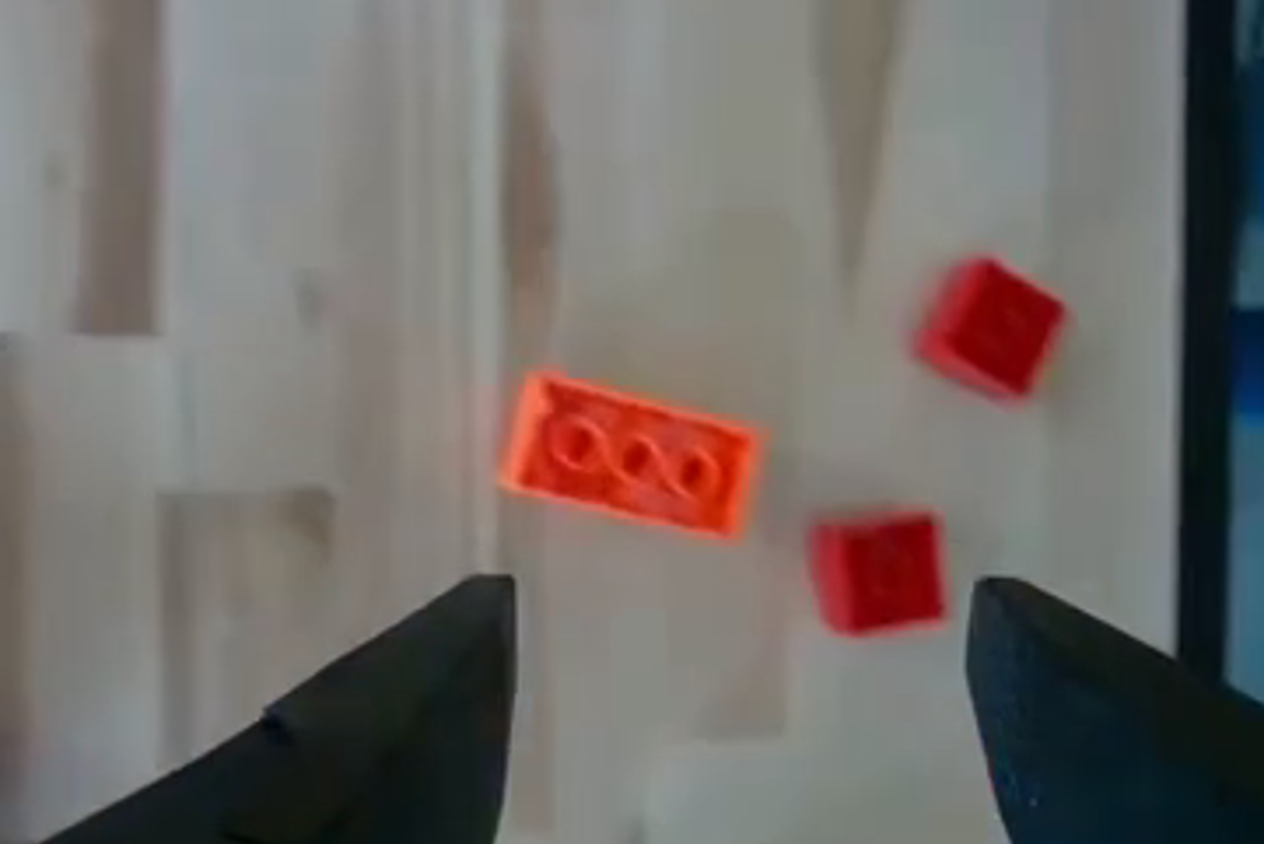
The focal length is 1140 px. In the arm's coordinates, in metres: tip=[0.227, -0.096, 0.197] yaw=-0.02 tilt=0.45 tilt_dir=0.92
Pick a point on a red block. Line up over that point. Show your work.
Red block: pixel (996, 320)
Spot straight below the gripper: (488, 513)
Error right in the picture ≈ 0.148 m
Error up in the picture ≈ 0.056 m
Picture right, in the arm's axes = (cos(yaw), sin(yaw)) = (cos(-0.02), sin(-0.02)) = (1.000, -0.020)
Picture up, in the arm's axes = (-sin(yaw), cos(yaw)) = (0.020, 1.000)
Move = error right × picture right + error up × picture up = 0.148 × (1.000, -0.020) + 0.056 × (0.020, 1.000) = (0.149, 0.053) m
Target = tip + move = (0.227, -0.096) + (0.149, 0.053) = (0.376, -0.043) m
Length of the move = √(0.149² + 0.053²) = 0.158 m
Lined up already (within 0.02 m)? 0.158 ≥ 0.02, so no
